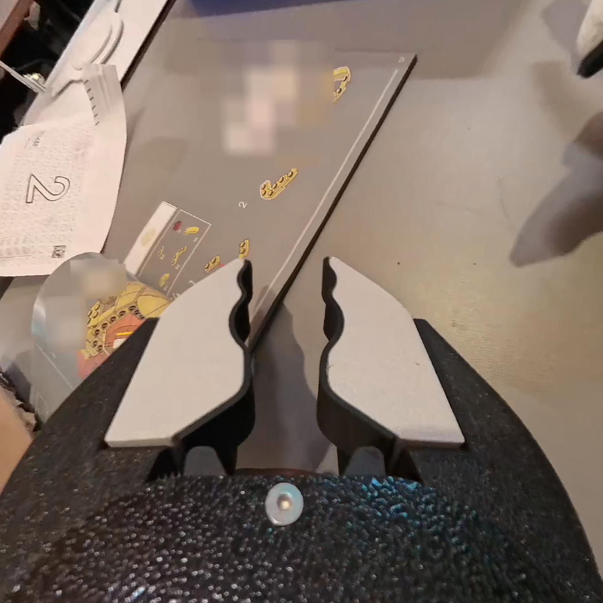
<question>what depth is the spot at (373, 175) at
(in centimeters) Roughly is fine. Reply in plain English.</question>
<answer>The estimated depth of the spot at (373, 175) from the camera is 16 centimeters.</answer>
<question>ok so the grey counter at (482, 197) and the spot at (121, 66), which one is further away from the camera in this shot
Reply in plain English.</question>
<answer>Between the grey counter at (482, 197) and the spot at (121, 66), the more distant from the lens is the spot at (121, 66).</answer>
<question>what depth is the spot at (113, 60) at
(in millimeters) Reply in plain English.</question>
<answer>From the lens, the spot at (113, 60) is about 301 millimeters away.</answer>
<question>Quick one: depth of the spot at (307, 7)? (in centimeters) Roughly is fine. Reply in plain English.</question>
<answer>In this image, the depth of the spot at (307, 7) is roughly 21 centimeters.</answer>
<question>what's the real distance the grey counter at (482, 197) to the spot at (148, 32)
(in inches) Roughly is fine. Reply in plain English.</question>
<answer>The 3D distance between the grey counter at (482, 197) and the spot at (148, 32) comes to 14 inches.</answer>
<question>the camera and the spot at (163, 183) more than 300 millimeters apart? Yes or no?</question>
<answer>no</answer>
